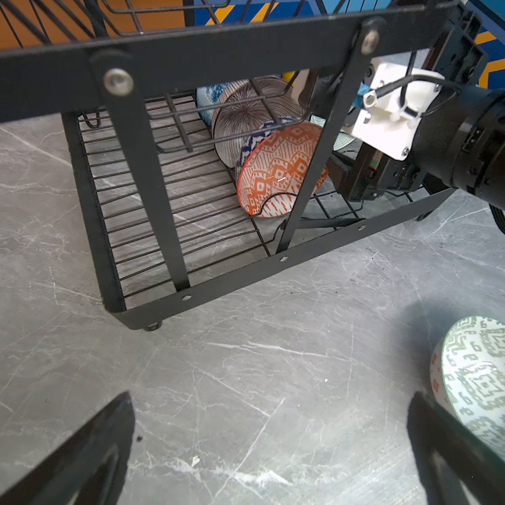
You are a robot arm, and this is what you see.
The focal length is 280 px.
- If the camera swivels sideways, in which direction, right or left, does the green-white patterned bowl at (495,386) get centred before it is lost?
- Right
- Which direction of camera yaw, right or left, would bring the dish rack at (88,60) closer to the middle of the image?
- Left
